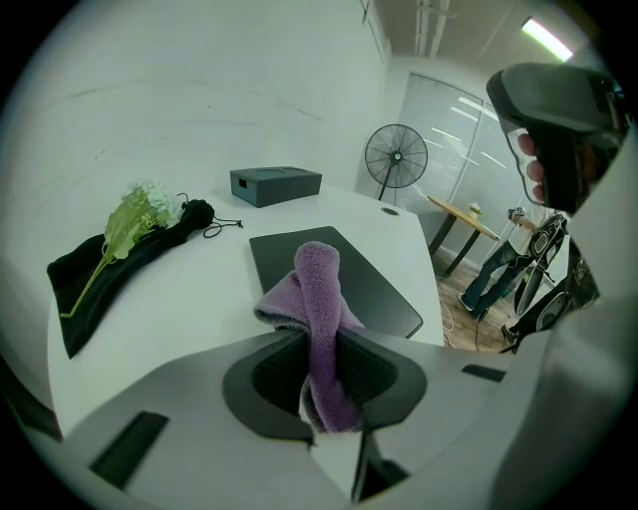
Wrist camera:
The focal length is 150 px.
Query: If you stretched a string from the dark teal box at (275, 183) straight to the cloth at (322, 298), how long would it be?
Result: Just about 0.333 m.
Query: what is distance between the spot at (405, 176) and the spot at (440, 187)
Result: Roughly 0.682 m.
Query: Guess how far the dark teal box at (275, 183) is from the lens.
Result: Maybe 0.341 m.
